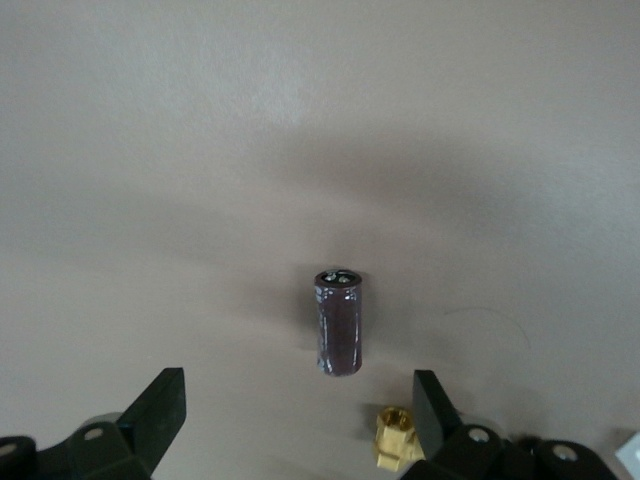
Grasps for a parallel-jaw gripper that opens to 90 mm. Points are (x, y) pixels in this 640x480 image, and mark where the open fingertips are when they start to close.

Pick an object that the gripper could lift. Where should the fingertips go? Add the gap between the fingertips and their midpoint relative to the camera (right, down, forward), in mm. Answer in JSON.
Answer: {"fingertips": [[302, 316], [377, 316]], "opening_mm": 50, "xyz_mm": [11, 48, 257]}

